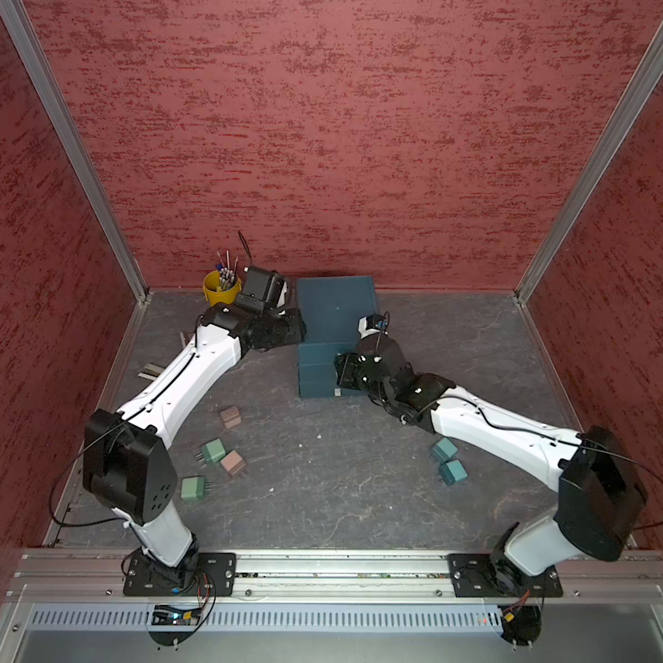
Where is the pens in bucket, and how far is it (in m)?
(227, 273), 1.034 m
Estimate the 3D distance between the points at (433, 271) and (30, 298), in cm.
102.6
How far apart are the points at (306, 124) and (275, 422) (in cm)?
68.2
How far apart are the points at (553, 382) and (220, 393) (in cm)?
89.5
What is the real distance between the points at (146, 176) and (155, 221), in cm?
13.3
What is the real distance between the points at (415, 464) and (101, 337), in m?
0.853
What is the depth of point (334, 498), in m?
0.848
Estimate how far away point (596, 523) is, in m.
0.435
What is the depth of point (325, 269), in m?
1.213
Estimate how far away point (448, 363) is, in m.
1.075
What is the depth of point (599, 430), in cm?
46.8
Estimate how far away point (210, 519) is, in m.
0.821
